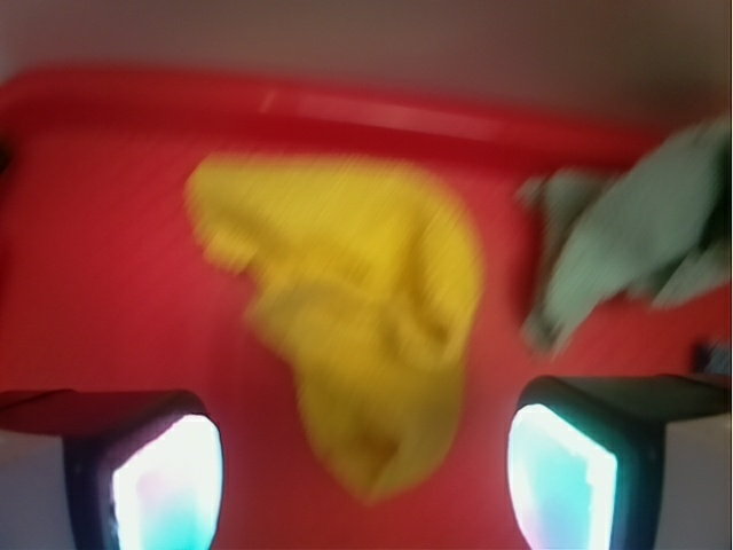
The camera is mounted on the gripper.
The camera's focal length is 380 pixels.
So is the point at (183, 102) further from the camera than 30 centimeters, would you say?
Nope
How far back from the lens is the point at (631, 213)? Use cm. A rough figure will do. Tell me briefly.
11 centimeters from the camera.
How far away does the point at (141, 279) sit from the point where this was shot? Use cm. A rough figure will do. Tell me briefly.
Its depth is about 13 centimeters.
